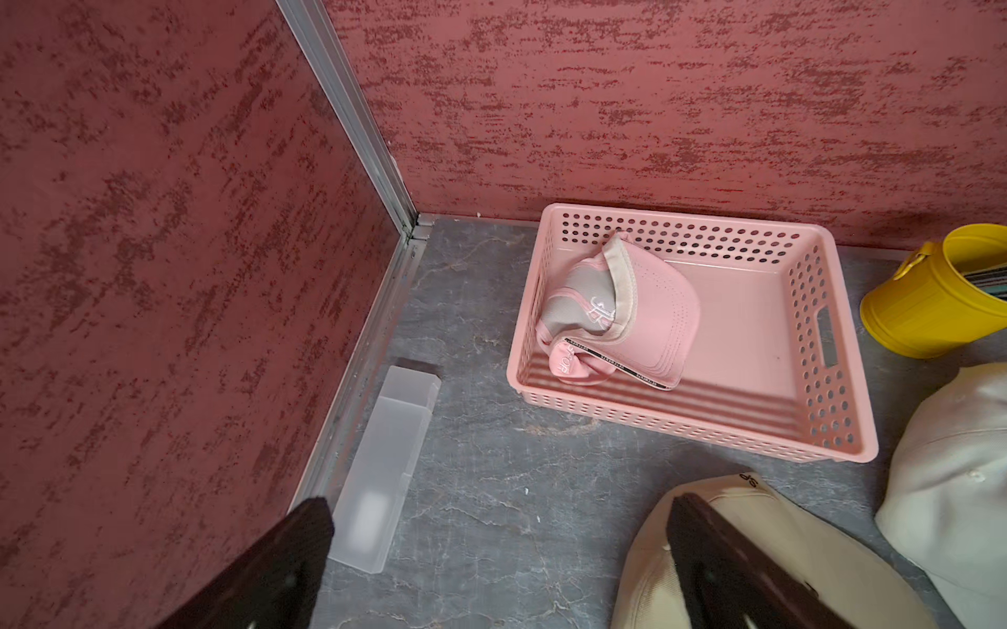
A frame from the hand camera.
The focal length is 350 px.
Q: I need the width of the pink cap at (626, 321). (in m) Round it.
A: ~0.18m
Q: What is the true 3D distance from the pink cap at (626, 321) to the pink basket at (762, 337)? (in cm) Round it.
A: ~17cm
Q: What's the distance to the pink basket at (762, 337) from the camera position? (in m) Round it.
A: ~0.45m
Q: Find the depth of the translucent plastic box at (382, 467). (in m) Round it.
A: ~0.41m
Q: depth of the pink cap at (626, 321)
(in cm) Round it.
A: ~46cm
